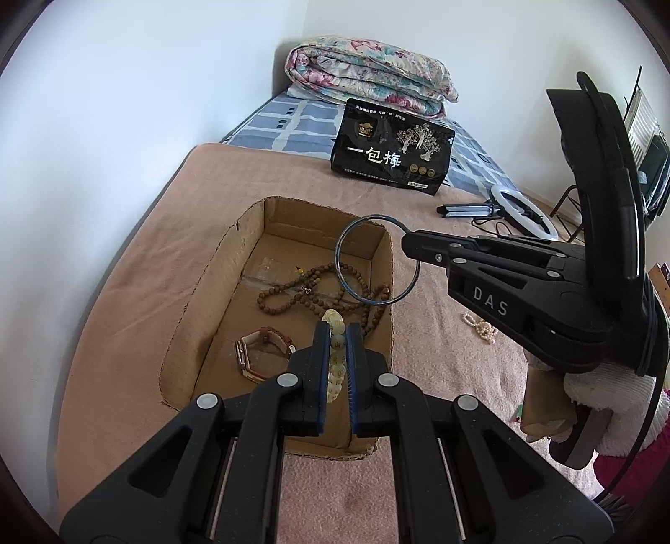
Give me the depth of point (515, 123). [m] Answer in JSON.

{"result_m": 1.272}

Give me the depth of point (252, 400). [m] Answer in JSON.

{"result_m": 0.064}

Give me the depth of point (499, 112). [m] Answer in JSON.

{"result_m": 1.245}

